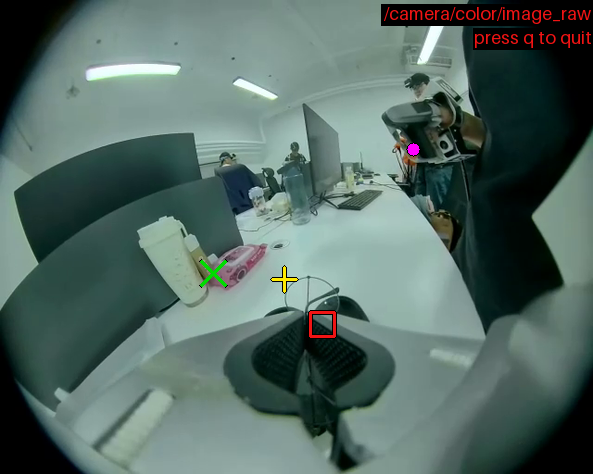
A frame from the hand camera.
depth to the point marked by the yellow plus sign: 309 millimeters
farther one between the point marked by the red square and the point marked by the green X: The point marked by the green X
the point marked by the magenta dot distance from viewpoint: 177 millimeters
